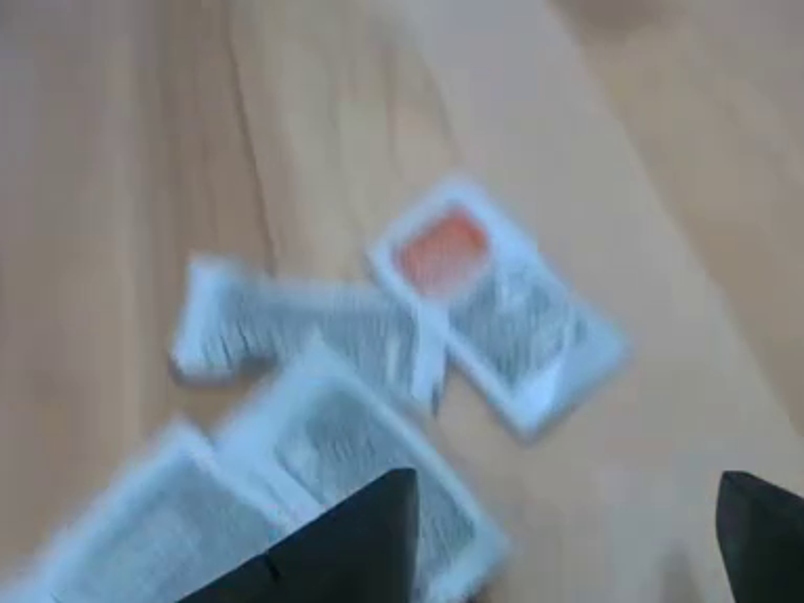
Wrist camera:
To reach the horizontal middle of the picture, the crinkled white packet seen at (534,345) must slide left.
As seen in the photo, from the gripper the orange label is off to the left.
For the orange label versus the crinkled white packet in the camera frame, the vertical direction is up.
